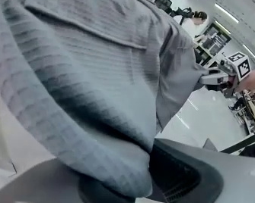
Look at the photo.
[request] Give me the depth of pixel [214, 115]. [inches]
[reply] Somewhere near 78.7 inches.
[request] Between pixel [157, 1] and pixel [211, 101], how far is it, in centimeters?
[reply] I get 283.8 centimeters.
